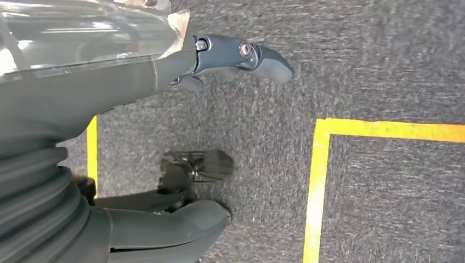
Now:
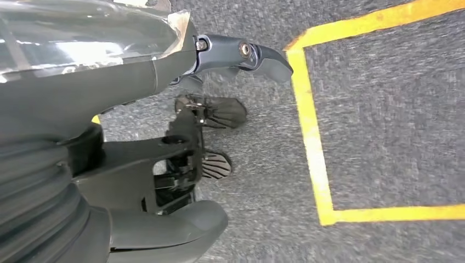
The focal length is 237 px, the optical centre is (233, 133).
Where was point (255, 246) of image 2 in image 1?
out of view
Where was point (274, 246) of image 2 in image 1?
out of view
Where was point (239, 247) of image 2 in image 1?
out of view
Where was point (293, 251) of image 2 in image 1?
out of view
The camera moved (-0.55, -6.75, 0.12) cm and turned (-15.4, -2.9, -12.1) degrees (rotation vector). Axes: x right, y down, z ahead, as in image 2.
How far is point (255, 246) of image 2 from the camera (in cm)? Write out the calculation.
Match in image 1: out of view, so can't triangulate
Depth: about 77.1 cm
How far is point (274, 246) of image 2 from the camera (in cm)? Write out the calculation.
Match in image 1: out of view, so can't triangulate
Depth: about 75.5 cm
